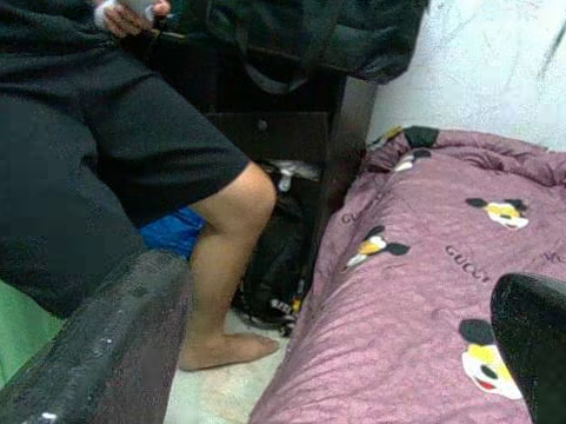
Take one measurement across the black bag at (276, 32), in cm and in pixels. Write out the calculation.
Real size ≈ 47.1 cm
Edge pixels: (182, 32), (417, 32)
Apparent size = 417 - 182 = 235 px
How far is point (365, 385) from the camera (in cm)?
55.8
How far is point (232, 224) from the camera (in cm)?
86.2
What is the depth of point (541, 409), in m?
0.08
